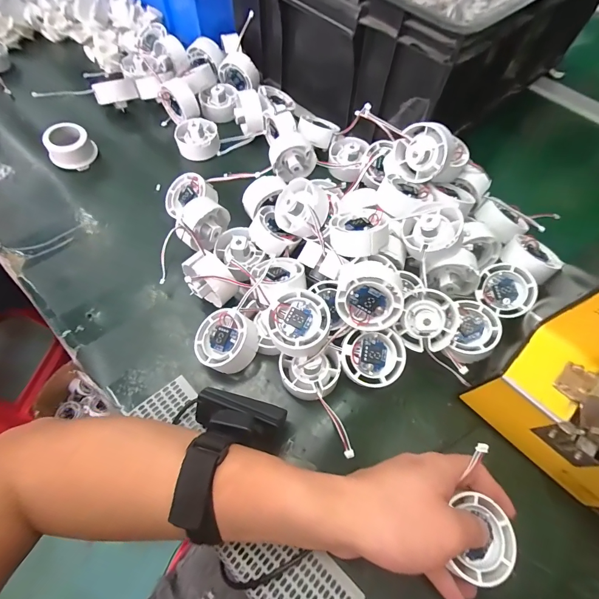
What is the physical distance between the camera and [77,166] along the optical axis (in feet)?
1.399

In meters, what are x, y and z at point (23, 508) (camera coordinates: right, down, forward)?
(-0.170, 0.128, 0.211)

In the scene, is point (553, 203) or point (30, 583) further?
point (553, 203)

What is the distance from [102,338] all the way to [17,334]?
0.878 meters

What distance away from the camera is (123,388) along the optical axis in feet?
1.015

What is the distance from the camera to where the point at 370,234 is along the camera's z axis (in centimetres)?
29.7

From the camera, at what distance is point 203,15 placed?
0.472 meters

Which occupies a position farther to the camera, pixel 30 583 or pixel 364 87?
pixel 30 583

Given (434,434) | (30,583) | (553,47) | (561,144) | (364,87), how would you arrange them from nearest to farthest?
(434,434) < (364,87) < (553,47) < (30,583) < (561,144)

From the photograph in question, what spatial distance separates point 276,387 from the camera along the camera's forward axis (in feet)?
1.046

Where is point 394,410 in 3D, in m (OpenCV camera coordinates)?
(0.085, 0.100, 0.308)

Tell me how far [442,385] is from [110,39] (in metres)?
0.675

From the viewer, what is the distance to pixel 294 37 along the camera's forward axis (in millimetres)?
453

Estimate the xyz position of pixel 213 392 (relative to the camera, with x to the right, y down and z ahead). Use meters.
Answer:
(-0.071, 0.076, 0.282)

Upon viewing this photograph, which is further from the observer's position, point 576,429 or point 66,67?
point 66,67

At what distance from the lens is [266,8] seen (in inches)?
17.43

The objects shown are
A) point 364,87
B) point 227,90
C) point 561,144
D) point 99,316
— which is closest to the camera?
point 99,316

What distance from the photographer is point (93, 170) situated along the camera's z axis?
0.438m

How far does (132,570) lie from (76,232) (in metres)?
0.996

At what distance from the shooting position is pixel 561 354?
25.3 cm

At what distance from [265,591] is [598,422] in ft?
0.850

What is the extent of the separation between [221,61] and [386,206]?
346 millimetres

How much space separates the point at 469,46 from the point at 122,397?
448mm
